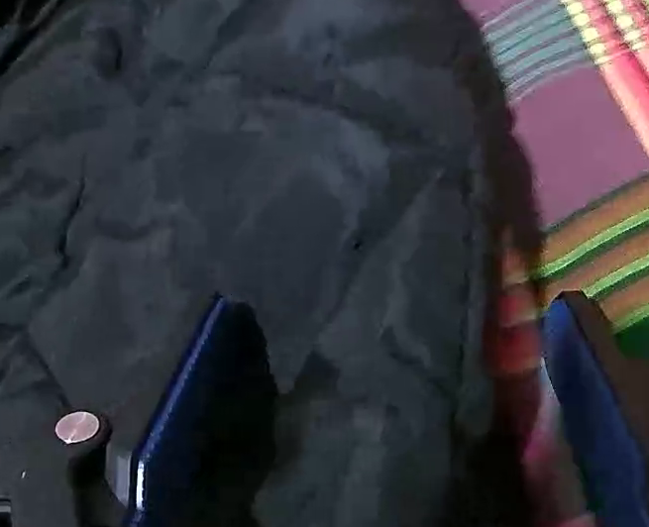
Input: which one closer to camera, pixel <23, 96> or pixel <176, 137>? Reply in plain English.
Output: Of pixel <176, 137> and pixel <23, 96>, the one nearer the lens is pixel <176, 137>.
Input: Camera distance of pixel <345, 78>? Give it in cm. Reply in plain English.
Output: Measured from the camera, pixel <345, 78> is 12 cm away.
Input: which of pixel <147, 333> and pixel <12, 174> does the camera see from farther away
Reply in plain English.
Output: Of pixel <147, 333> and pixel <12, 174>, the one with the larger depth is pixel <12, 174>.
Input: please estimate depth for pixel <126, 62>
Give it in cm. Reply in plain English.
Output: Seen from the camera, pixel <126, 62> lies at a depth of 19 cm.
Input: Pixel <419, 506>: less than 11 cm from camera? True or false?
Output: True
